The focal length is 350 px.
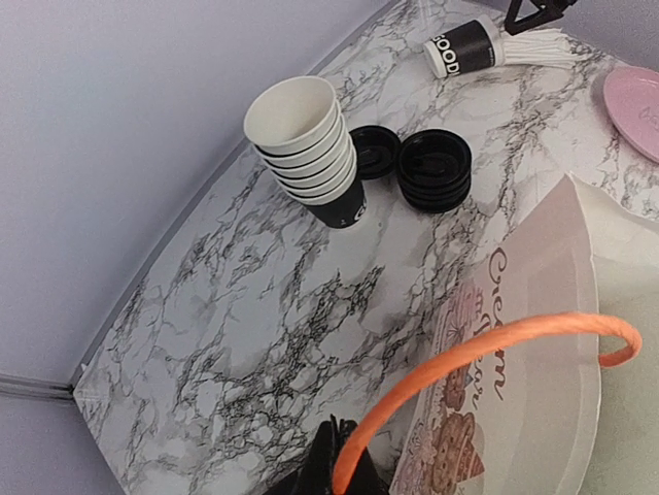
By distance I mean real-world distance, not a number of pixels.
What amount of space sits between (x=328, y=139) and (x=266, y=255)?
225 millimetres

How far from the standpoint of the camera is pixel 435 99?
1.576 ft

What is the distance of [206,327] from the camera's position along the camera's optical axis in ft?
1.517

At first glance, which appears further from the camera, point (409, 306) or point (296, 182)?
point (409, 306)

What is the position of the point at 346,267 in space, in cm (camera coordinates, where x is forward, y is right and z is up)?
(43.0, 1.3, -1.6)

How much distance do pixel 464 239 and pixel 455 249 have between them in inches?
0.65

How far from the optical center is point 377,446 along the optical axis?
345mm

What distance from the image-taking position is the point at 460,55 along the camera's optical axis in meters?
0.431

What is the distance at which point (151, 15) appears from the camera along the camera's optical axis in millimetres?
338

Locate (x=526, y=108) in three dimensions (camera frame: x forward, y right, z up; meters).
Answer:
(0.429, 0.281, 0.214)

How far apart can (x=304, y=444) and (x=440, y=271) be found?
0.852 feet

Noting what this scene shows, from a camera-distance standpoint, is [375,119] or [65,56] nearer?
[65,56]

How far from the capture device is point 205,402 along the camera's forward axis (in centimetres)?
42.4

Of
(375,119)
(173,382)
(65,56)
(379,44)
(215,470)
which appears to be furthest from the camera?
(379,44)

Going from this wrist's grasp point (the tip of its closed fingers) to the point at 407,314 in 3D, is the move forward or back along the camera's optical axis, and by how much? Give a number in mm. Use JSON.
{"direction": "forward", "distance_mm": 295}

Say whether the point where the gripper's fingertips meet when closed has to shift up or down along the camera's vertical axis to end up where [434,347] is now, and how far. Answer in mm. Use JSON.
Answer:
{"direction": "down", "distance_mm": 41}

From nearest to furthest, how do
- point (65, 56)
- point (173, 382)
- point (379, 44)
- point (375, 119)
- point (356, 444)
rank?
point (356, 444) → point (65, 56) → point (173, 382) → point (375, 119) → point (379, 44)

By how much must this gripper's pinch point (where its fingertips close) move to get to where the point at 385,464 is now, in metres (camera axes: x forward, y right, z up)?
(0.242, 0.054, -0.178)

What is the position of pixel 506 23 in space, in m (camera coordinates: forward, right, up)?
(0.342, 0.218, 0.296)

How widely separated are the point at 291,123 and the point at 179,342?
350 millimetres

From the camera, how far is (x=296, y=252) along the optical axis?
1.508 ft

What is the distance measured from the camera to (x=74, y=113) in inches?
13.30

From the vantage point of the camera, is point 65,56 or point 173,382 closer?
point 65,56

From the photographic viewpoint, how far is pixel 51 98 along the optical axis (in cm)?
30.2

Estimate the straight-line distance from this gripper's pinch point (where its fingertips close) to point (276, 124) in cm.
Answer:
29.2

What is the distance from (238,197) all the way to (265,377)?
0.904 ft

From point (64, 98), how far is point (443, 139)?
0.480 meters
